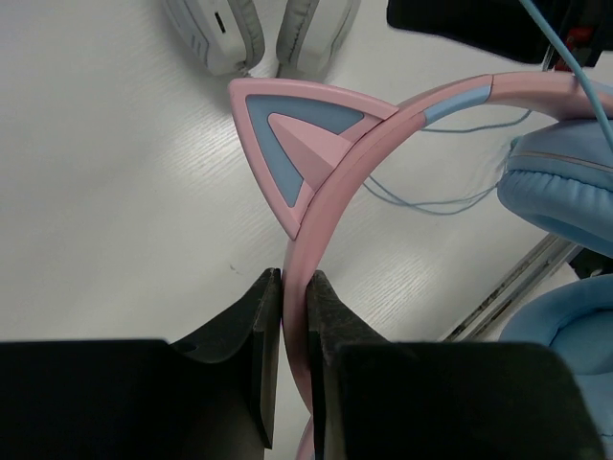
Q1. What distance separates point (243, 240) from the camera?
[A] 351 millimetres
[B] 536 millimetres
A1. A

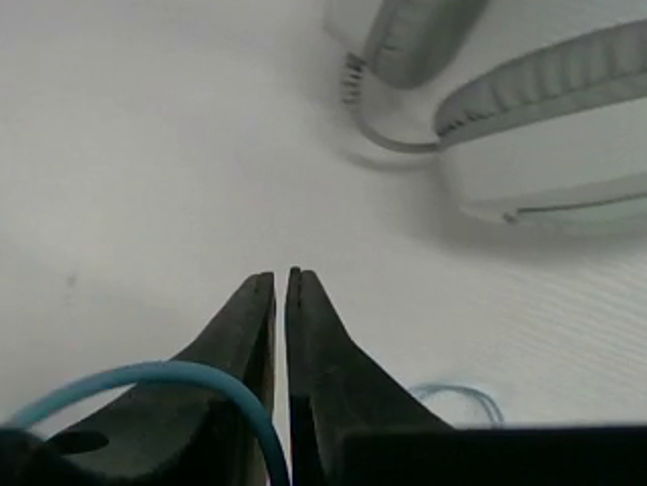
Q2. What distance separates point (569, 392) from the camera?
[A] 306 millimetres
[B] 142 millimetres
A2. A

